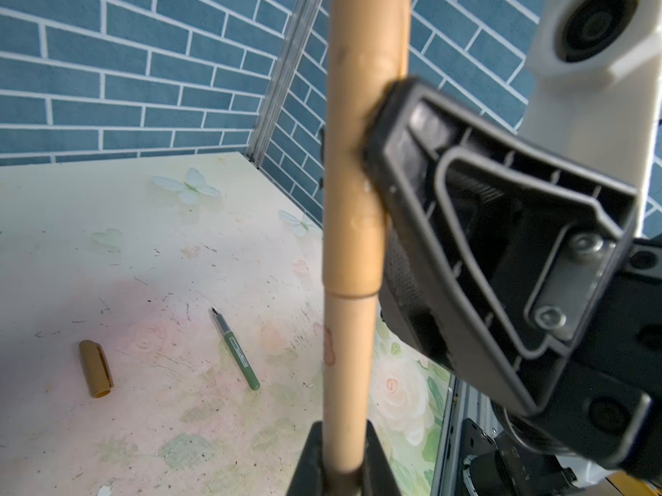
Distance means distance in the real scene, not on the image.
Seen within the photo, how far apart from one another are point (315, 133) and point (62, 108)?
45.1 cm

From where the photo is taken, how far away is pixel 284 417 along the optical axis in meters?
0.34

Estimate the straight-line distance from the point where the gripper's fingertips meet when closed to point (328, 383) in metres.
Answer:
0.04

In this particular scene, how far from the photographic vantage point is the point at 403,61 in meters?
0.04

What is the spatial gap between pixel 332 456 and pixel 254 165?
0.79 meters

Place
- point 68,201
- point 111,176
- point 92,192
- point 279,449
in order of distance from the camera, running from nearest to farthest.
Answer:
point 279,449, point 68,201, point 92,192, point 111,176

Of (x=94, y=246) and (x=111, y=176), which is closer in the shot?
(x=94, y=246)

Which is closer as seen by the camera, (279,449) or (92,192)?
(279,449)

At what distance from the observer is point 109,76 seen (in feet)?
1.42

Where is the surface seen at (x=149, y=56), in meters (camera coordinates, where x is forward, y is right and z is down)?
(0.458, -0.275, -0.272)

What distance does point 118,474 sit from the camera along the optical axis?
24.0 cm

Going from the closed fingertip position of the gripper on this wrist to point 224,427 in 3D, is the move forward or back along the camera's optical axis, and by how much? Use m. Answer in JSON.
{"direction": "forward", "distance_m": 0.215}

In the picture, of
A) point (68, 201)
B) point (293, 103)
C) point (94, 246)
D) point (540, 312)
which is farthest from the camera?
point (293, 103)

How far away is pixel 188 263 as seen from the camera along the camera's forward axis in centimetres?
43.1

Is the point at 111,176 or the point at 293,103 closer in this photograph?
the point at 111,176

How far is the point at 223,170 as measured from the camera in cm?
64.4

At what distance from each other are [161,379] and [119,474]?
0.09m

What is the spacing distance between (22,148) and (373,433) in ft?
1.87

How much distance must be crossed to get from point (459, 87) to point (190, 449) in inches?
26.10

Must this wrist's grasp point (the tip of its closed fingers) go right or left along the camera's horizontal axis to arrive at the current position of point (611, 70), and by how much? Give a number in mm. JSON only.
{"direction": "right", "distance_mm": 91}

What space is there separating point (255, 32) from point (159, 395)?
0.61 m

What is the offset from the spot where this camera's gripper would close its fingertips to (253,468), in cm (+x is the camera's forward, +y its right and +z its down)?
(20.1, -8.7, 16.7)

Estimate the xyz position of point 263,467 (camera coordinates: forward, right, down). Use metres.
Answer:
(0.295, -0.074, 0.228)

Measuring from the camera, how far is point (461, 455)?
16.76 inches

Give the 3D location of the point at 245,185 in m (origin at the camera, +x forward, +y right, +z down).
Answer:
(0.650, -0.192, -0.129)

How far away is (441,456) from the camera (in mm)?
414

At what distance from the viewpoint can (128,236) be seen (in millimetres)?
411
